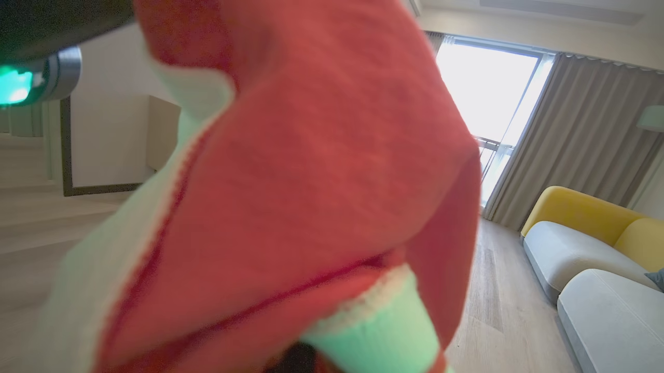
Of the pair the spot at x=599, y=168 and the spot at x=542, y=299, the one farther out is the spot at x=599, y=168.
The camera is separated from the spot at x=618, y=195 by two hundred fifty-one centimetres.
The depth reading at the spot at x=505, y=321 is one hundred fourteen centimetres.
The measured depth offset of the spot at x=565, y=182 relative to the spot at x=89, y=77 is one hundred sixty-nine centimetres.
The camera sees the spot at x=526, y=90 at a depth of two hundred ninety centimetres.
